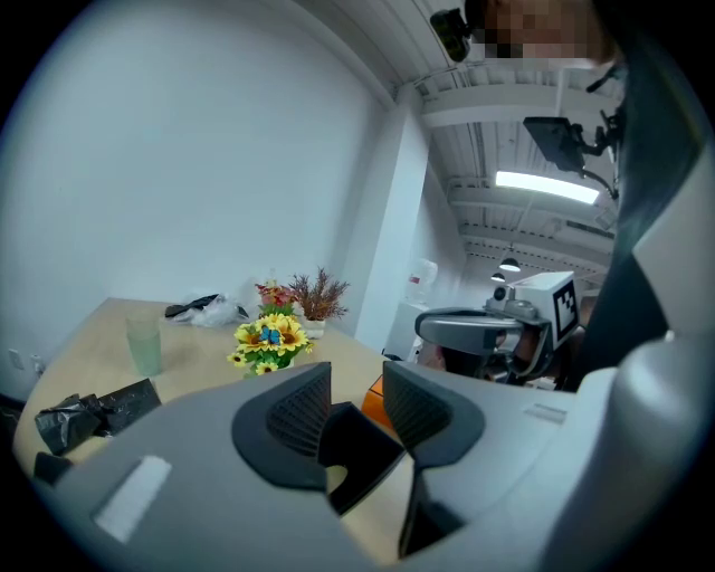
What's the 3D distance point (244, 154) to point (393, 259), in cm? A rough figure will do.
115cm.
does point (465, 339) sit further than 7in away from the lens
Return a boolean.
False
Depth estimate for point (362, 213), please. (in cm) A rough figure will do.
120cm.
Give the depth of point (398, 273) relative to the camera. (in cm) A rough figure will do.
139cm.
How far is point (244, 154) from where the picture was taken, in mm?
566mm.
